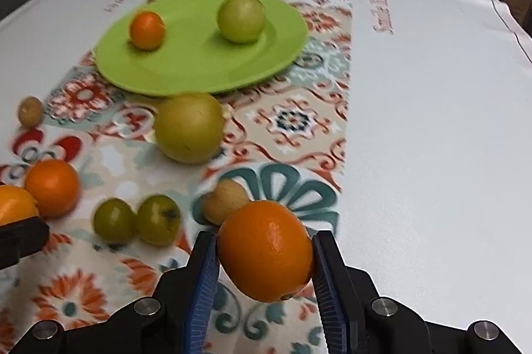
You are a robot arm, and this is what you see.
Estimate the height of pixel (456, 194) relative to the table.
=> 0 mm
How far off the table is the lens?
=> 188 mm
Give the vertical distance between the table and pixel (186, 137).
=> 35 mm
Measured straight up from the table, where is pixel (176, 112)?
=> 44 mm
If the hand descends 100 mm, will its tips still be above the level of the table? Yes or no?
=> no
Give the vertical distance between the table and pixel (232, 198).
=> 23 mm
